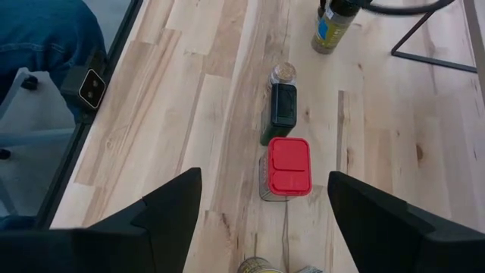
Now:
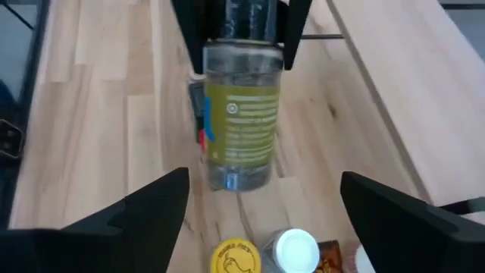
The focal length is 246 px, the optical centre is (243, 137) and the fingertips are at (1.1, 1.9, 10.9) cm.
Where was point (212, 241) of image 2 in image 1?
[246, 252]
